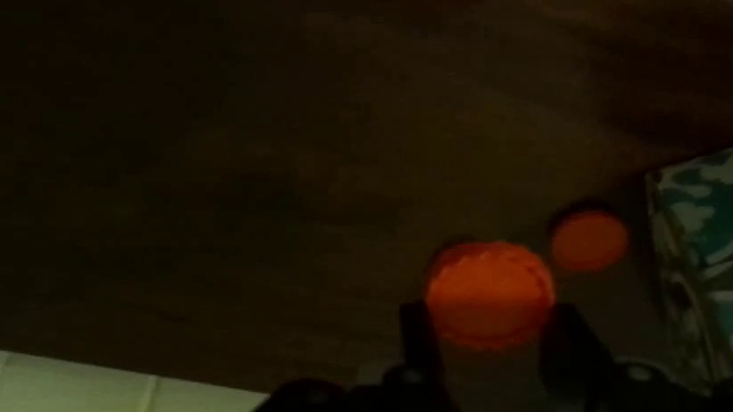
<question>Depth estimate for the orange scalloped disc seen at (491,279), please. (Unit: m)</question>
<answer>Around 0.160 m.</answer>
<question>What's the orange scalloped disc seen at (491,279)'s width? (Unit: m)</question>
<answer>Around 0.031 m.</answer>
